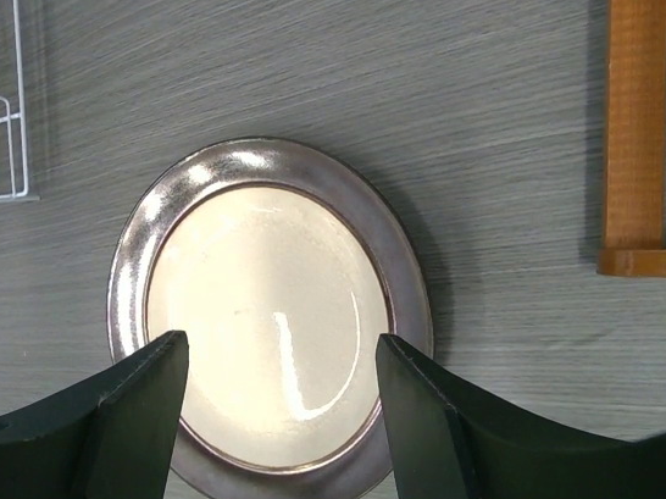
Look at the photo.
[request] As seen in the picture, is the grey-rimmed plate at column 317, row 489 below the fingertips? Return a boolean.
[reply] True
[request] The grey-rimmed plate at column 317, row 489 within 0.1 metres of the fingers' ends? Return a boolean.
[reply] False
